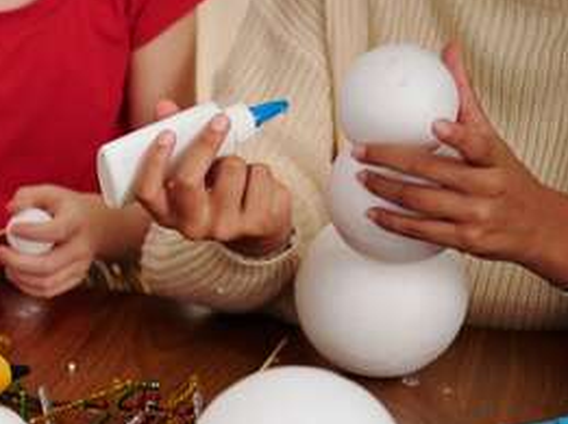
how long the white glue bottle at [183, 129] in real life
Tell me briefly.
0.4 ft, roughly.
